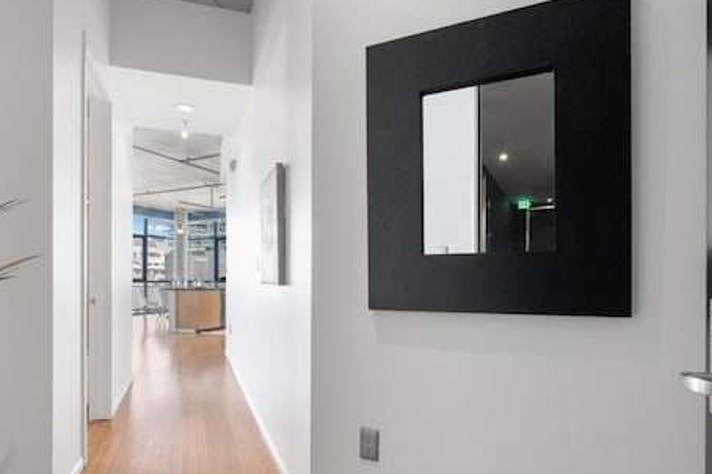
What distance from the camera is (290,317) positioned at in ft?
8.01

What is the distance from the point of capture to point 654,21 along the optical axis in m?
1.51

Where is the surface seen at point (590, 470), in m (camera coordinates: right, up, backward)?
(0.73, -0.73, -1.49)

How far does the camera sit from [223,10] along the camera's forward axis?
3802mm

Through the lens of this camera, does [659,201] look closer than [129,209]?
Yes

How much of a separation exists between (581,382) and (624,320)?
23cm

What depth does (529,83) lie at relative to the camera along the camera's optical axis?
1.66 meters

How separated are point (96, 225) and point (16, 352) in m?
1.85

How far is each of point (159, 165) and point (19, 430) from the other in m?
7.16

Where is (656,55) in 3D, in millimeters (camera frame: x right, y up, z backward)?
(876, 523, -1499)

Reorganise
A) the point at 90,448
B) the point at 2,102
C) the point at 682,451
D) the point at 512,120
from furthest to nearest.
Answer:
the point at 90,448, the point at 2,102, the point at 512,120, the point at 682,451

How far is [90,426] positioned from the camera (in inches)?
132

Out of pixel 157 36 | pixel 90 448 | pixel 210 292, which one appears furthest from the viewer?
pixel 210 292

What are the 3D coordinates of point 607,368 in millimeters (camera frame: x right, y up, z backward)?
(770, -405, -1489)

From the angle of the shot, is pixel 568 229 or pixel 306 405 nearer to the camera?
pixel 568 229

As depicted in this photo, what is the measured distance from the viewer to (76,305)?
252 cm

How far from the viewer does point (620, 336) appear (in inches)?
58.3

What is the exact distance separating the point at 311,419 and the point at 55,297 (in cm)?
128

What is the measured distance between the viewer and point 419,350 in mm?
1785

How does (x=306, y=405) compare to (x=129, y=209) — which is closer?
(x=306, y=405)

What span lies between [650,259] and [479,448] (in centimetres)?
82

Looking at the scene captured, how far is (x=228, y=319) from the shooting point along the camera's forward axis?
6059mm

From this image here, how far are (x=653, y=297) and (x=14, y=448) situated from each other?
7.97 ft
